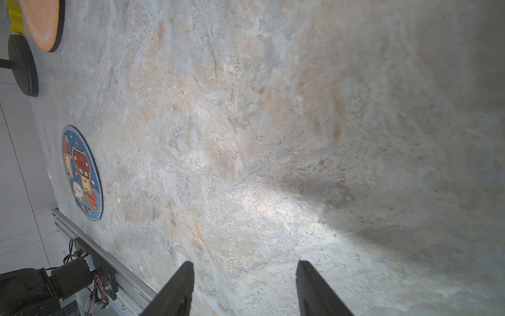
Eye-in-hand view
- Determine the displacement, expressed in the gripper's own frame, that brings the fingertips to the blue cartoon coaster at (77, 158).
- Left: 13.1 inches; down: 2.2 inches; forward: 9.8 inches.
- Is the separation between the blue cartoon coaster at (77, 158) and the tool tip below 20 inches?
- Yes.
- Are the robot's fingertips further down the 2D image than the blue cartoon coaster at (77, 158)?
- Yes.
